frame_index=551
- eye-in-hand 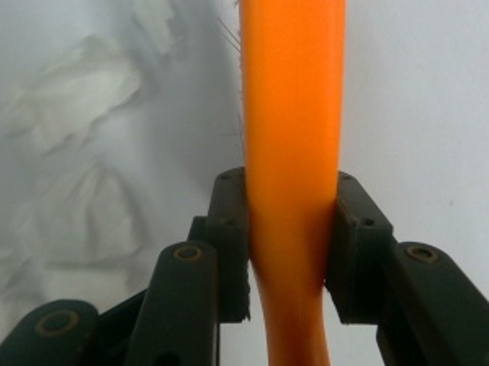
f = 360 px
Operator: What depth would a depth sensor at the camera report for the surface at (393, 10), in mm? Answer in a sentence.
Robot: The camera is 193 mm from the surface at (393, 10).
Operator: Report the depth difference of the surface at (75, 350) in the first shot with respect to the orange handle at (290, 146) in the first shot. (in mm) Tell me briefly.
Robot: About -28 mm.
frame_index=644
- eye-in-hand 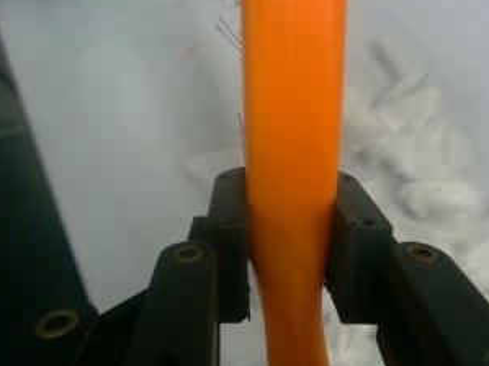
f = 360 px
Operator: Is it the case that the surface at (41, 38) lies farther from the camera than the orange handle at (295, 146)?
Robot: yep
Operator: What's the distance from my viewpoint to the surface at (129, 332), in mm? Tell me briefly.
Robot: Depth: 67 mm.
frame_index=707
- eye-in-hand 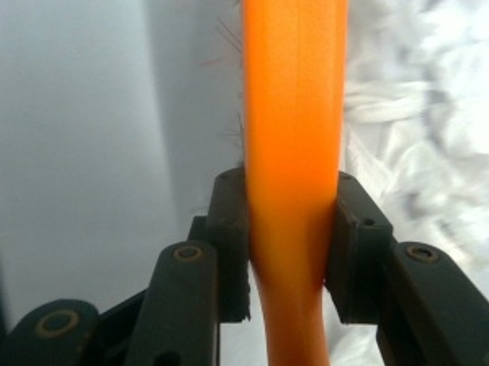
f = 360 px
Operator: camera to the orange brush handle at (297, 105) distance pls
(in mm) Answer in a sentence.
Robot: The depth is 77 mm.
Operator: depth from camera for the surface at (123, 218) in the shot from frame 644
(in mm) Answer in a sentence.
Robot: The camera is 219 mm from the surface at (123, 218) in the shot from frame 644.
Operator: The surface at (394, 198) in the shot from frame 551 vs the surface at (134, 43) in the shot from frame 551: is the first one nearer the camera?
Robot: nope
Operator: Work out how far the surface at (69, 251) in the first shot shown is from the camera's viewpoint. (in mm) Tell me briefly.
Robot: 154 mm or so.
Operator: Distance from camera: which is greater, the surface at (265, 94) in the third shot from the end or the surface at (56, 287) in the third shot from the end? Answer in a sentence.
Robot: The surface at (56, 287) in the third shot from the end is deeper.
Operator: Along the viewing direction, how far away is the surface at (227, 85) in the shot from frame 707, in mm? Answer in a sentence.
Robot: I'd say 149 mm.
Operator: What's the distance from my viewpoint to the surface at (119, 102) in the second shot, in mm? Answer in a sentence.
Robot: I'd say 235 mm.
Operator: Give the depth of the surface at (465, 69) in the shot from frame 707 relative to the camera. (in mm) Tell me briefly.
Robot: Depth: 163 mm.
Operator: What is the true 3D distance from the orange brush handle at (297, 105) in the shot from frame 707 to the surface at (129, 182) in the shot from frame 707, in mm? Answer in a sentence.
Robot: I'd say 92 mm.
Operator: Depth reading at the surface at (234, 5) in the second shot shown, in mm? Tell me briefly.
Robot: About 242 mm.
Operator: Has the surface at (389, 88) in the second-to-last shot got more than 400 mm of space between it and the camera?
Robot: nope
